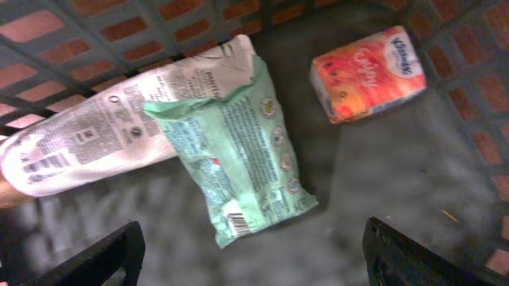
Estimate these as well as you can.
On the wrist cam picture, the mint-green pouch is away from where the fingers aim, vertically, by 13mm up.
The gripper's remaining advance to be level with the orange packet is 119mm.
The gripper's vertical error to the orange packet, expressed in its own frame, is 34mm up.
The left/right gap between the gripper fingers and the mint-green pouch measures 16mm to the left.
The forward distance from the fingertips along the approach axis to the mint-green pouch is 62mm.
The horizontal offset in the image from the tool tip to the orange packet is 82mm to the right.
